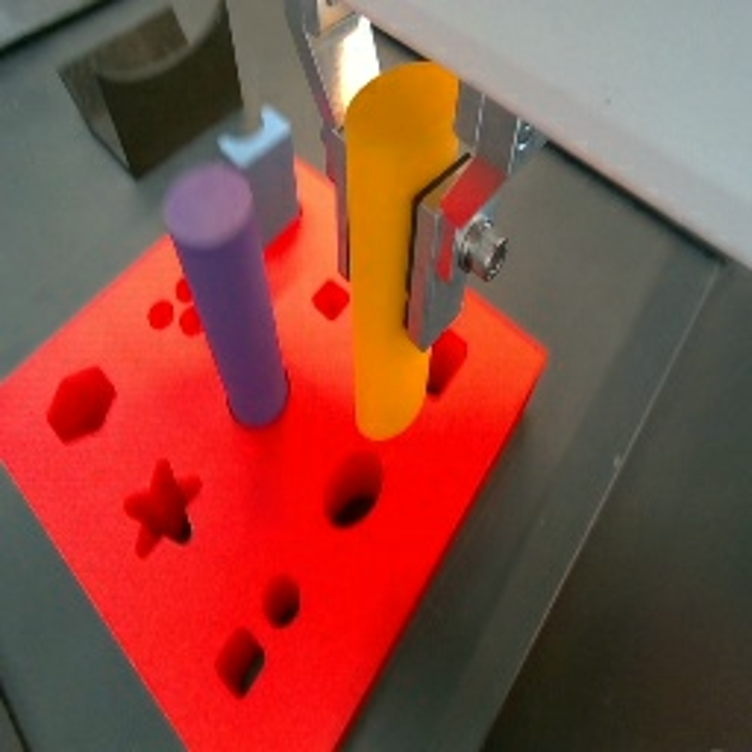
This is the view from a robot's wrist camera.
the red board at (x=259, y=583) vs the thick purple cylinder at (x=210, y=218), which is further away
The red board.
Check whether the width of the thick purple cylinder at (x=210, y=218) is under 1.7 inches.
Yes.
